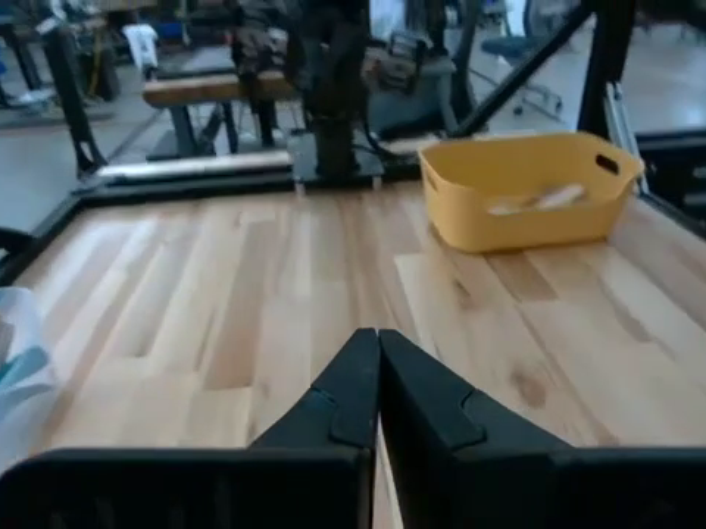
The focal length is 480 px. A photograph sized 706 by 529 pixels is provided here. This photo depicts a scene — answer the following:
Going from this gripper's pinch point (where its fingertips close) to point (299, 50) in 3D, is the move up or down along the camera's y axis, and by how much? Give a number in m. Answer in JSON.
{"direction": "up", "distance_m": 0.215}

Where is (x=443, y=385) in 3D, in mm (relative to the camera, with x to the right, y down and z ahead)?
(14, 19, 76)

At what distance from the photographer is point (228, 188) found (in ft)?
2.212

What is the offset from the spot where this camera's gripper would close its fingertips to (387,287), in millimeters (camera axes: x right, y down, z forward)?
(26, 2, 345)

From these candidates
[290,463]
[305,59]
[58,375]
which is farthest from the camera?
[305,59]

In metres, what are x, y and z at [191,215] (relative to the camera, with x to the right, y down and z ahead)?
(-0.215, -0.066, 0.629)

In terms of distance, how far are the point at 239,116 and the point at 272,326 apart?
258.4cm

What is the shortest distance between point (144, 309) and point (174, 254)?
0.105 m

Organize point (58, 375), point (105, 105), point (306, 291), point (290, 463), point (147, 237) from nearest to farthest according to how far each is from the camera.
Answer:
1. point (290, 463)
2. point (58, 375)
3. point (306, 291)
4. point (147, 237)
5. point (105, 105)

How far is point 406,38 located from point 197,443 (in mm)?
387

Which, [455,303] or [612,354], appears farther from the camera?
[455,303]

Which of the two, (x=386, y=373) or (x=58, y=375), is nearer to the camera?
(x=386, y=373)

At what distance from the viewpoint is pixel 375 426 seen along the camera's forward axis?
0.064 metres

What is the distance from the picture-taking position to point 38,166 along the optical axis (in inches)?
143.28

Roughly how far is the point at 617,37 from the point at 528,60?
4.18 inches

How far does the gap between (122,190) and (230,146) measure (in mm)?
2056

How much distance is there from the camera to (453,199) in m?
0.474

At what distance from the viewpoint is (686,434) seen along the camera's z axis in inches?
11.66

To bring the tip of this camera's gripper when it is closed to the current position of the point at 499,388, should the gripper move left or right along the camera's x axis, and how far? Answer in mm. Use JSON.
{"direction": "right", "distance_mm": 96}

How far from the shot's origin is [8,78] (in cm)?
514.2

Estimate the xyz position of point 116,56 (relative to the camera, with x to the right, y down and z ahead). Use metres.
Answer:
(-2.577, -2.271, 5.092)

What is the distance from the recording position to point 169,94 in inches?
61.48

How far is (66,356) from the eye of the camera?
39.1 cm

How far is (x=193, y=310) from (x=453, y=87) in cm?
166.1

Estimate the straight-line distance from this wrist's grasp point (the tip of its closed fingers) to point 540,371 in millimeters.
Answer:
279

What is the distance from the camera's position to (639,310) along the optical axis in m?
0.403

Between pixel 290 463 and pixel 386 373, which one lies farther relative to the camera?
pixel 386 373
